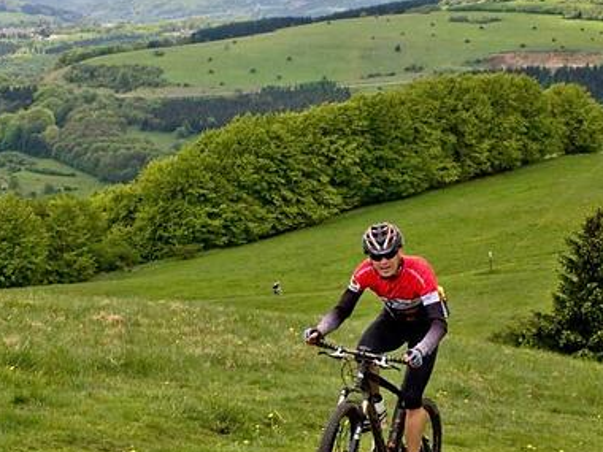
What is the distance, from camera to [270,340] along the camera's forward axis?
99.0 ft

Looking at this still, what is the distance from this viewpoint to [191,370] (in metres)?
24.3

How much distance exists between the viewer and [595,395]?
30.6 m

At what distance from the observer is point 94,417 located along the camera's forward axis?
1866 cm

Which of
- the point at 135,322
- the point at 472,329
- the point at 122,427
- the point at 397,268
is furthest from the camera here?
the point at 472,329

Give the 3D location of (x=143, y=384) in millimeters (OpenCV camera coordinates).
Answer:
(-3121, 3139, 22146)

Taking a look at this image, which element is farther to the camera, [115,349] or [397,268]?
[115,349]

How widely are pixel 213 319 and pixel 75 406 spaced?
42.7 feet

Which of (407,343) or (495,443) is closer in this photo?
(407,343)

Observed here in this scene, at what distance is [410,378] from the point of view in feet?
47.9

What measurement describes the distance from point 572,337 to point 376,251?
43349mm

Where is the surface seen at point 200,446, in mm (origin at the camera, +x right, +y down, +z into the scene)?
(-1647, 3604, 18344)

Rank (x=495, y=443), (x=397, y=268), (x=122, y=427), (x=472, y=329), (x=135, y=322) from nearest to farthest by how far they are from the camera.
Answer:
(x=397, y=268), (x=122, y=427), (x=495, y=443), (x=135, y=322), (x=472, y=329)

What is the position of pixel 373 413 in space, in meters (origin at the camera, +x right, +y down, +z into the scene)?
(0.91, 2.39, 14.47)

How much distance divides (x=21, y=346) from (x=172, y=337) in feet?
19.0

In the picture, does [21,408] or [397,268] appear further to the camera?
[21,408]

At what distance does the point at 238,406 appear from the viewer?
21.0m

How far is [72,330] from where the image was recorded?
25885mm

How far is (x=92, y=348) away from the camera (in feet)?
77.8

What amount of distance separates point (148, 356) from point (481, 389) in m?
9.25

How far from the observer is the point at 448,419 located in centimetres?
2459

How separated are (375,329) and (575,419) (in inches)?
571

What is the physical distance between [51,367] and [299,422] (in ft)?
16.0
